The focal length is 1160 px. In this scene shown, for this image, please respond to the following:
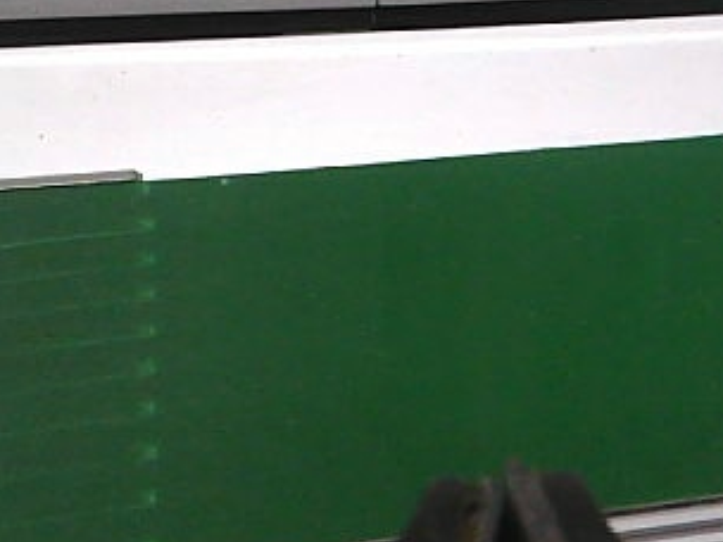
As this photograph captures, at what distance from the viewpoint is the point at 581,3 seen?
0.591 meters

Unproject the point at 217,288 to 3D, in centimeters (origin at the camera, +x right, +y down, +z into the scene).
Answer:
(-4.4, 0.6, 36.6)

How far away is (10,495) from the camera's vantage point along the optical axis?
31.5cm

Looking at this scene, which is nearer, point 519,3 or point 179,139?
point 179,139

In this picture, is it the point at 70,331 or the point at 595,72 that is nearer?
the point at 70,331

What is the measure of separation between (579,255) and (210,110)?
22.7 centimetres

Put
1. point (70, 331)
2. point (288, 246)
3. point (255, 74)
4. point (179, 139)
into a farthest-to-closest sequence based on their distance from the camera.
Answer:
point (255, 74) > point (179, 139) > point (288, 246) > point (70, 331)

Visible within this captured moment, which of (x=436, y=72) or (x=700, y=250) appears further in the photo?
(x=436, y=72)

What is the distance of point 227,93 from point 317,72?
0.145ft

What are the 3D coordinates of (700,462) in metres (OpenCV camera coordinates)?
(0.094, 0.053, 0.315)

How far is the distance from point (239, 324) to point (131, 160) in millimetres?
182

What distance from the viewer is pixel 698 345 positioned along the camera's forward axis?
1.130 feet

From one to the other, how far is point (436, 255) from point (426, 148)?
0.508 feet

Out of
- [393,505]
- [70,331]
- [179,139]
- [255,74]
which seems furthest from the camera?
[255,74]

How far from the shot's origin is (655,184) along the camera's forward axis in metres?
0.397

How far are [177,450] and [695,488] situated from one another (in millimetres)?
141

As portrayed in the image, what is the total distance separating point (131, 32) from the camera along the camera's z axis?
0.579 metres

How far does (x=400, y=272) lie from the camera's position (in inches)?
14.53

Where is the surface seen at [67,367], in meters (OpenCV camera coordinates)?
(-0.083, 0.028, 0.345)

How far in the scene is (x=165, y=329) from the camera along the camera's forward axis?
0.354 meters

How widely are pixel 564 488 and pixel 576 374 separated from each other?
0.229 meters

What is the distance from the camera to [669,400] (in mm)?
330

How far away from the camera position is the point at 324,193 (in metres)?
0.395
